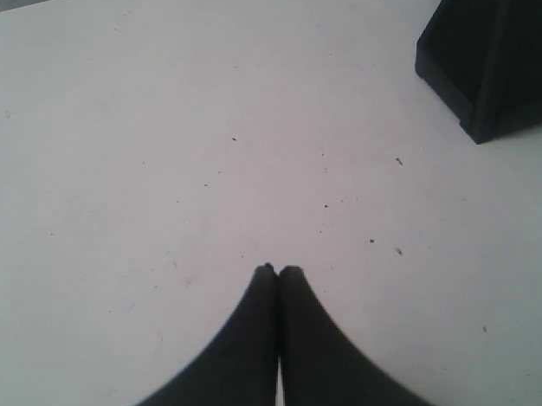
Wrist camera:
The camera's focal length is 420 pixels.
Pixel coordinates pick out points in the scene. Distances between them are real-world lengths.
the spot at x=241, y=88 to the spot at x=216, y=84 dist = 28 millimeters
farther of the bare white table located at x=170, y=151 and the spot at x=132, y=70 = the spot at x=132, y=70
